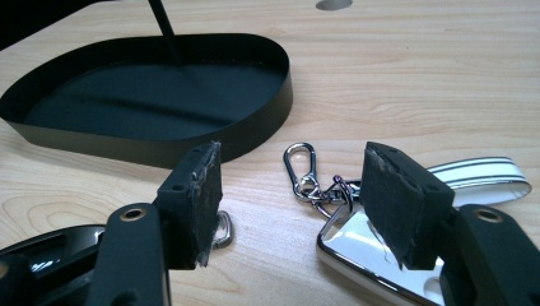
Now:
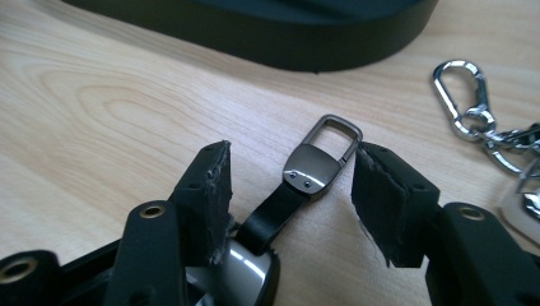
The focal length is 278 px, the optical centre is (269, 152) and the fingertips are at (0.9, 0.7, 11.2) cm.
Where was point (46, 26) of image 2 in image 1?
[16, 164]
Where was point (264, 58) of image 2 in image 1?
[167, 163]
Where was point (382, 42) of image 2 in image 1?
[251, 137]
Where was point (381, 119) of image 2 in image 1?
[245, 195]
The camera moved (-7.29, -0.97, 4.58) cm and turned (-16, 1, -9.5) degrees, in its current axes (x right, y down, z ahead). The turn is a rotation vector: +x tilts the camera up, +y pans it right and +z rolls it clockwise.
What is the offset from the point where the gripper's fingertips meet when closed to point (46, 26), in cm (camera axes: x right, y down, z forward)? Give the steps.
In image 1: (16, 164)
Lens distortion: small
Without the rotation = (16, 164) rotated by (16, -1, 9.5) degrees = (2, 39)
Shift in x = 2 - 46 = -44 px
Pixels from centre = 2 - 269 = -267 px
Depth = (focal length * move right - pixels from centre * move ahead) / shift = (278 * (-7.29) - (-267) * 4.58) / (-44) = (-2026.62 - (-1222.86)) / (-44) = -803.76 / (-44) = 18.3 cm
Right of the camera ≈ -14.8 cm
Down from the camera ≈ -8.5 cm
Offset = (right, down, depth) - fingertips = (-14.8, -8.5, 18.3) - (0.9, 0.7, 11.2) = (-15.7, -9.2, 7.1) cm
Is that point where the fingertips would close? no
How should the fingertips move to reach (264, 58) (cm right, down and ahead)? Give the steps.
In image 1: (167, 163)
Lens distortion: small
Without the rotation = (167, 163) rotated by (16, -1, 9.5) degrees = (164, 66)
Shift in x = 164 - 264 = -100 px
Pixels from centre = 164 - 269 = -105 px
Depth = (focal length * move right - pixels from centre * move ahead) / shift = (278 * (-7.29) - (-105) * 4.58) / (-100) = (-2026.62 - (-480.9)) / (-100) = -1545.72 / (-100) = 15.5 cm
Right of the camera = (x - centre x) * depth / focal length = (264 - 269) * 15.5 / 278 = -0.3 cm
Down from the camera = (y - centre y) * depth / focal length = (58 - 152) * 15.5 / 278 = -5.2 cm
Offset = (right, down, depth) - fingertips = (-0.3, -5.2, 15.5) - (0.9, 0.7, 11.2) = (-1.2, -5.9, 4.3) cm
Is that point where the fingertips would close? no
